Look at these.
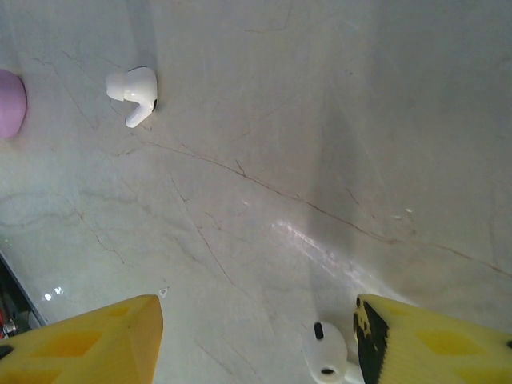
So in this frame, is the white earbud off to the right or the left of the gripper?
left
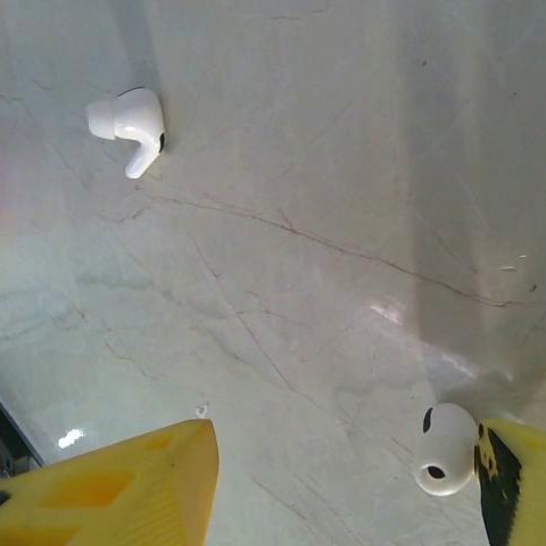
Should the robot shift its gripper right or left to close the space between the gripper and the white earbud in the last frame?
left
